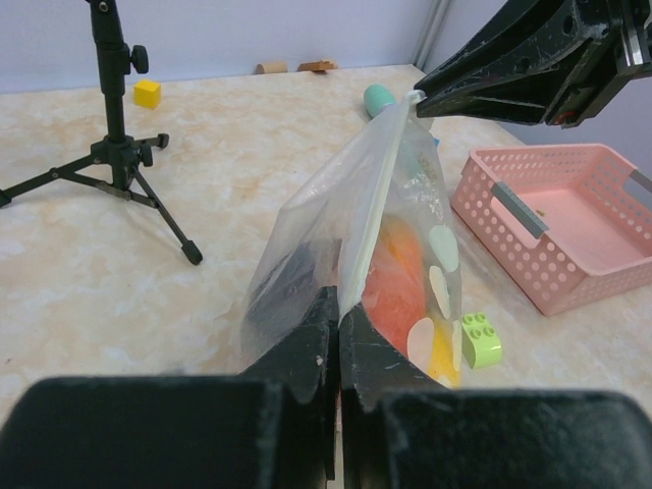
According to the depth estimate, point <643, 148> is 27.3 in from the camera.
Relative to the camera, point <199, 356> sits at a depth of 13.8 in.
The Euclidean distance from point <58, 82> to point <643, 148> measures 34.5 in.
